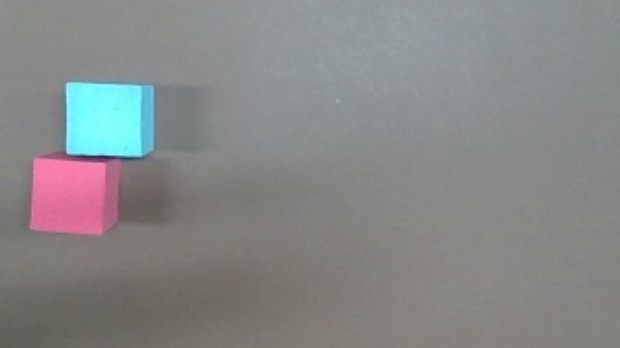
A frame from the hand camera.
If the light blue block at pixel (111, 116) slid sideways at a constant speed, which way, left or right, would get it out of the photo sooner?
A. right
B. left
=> B
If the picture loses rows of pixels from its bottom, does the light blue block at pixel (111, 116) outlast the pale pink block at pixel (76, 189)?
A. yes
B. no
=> A
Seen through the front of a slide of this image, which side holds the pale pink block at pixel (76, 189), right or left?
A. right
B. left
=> B
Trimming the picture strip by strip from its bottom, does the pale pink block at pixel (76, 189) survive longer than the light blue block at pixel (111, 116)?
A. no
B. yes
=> A
